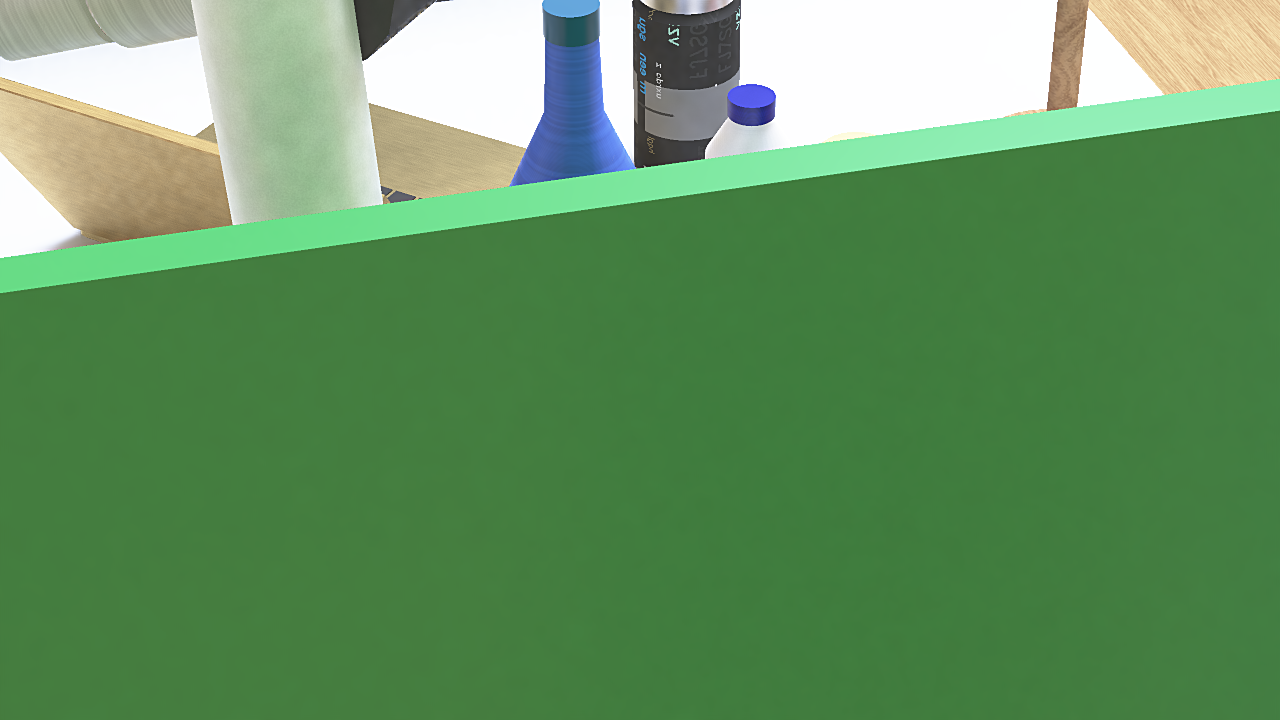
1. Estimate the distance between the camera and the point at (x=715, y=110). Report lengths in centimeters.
165 cm
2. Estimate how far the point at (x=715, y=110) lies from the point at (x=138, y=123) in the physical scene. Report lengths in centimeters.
42 cm
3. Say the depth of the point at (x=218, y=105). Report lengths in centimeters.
111 cm
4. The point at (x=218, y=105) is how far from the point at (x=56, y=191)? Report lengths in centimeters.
51 cm
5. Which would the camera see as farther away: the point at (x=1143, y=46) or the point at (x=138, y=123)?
the point at (x=1143, y=46)
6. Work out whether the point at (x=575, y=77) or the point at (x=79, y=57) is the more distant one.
the point at (x=79, y=57)
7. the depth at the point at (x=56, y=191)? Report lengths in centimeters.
158 cm
